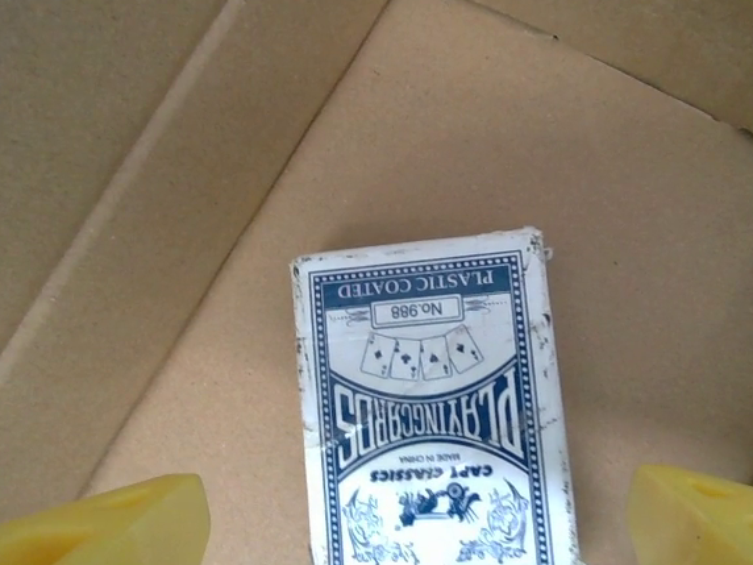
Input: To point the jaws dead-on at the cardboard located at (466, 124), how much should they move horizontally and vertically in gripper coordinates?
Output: Right 0.6 inches, up 2.1 inches.
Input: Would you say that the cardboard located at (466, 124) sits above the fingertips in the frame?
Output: Yes.
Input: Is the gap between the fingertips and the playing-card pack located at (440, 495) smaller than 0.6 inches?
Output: No.
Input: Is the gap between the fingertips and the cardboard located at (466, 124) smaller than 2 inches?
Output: No.
